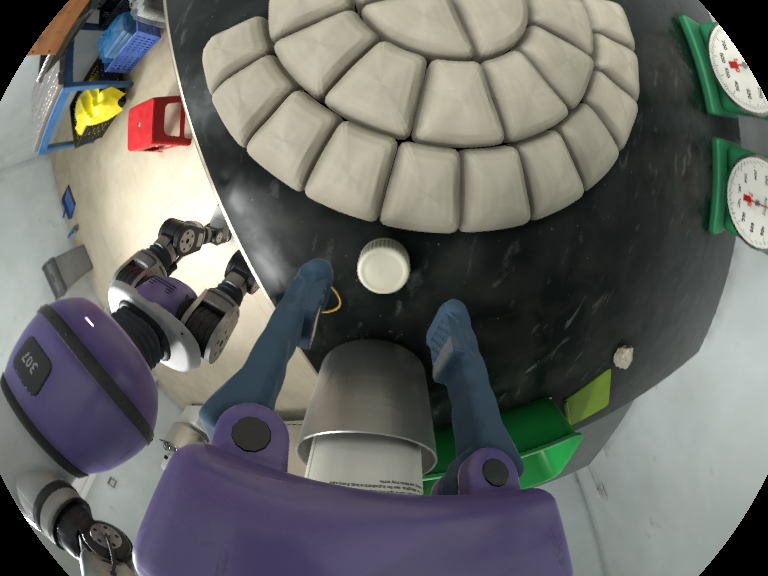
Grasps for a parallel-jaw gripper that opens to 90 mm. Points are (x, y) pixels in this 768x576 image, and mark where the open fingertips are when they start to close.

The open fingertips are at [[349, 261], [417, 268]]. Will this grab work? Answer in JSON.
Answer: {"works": true}

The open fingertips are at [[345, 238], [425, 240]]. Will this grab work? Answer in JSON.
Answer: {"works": false, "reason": "slips"}

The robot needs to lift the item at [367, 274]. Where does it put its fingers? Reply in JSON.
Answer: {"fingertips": [[344, 259], [422, 266]]}

